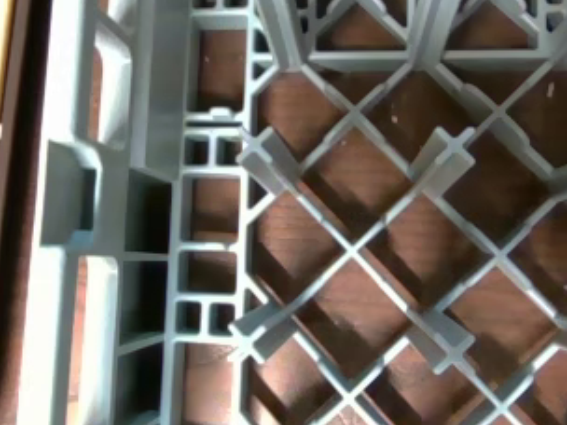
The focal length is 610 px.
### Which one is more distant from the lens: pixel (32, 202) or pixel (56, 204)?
Pixel (32, 202).

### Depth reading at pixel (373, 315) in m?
About 0.250 m.

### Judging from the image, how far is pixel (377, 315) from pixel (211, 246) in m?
About 0.073 m.

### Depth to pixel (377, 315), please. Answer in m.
About 0.249 m.

